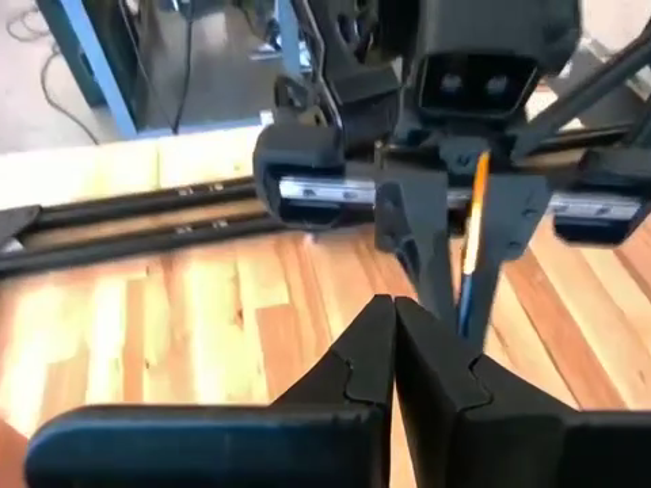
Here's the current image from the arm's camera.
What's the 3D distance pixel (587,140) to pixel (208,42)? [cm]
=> 187.9 cm
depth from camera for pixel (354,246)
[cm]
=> 46.8 cm
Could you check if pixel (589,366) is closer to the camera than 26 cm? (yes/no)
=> no
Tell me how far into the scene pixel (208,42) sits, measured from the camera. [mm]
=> 2021 mm
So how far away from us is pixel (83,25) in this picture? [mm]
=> 1198 mm
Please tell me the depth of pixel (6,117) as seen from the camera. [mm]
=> 1977 mm
